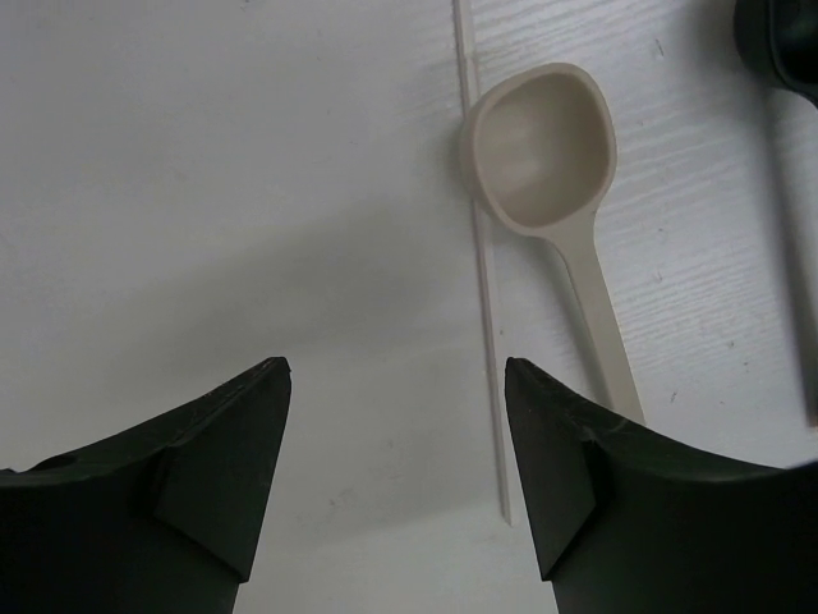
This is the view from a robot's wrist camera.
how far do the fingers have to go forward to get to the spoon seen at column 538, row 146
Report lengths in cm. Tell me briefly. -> About 6.8 centimeters, forward only.
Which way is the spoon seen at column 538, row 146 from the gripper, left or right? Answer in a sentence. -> That's right.
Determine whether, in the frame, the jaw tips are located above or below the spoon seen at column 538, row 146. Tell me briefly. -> The jaw tips appear below the spoon seen at column 538, row 146 in the frame.
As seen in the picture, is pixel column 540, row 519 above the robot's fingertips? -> No.
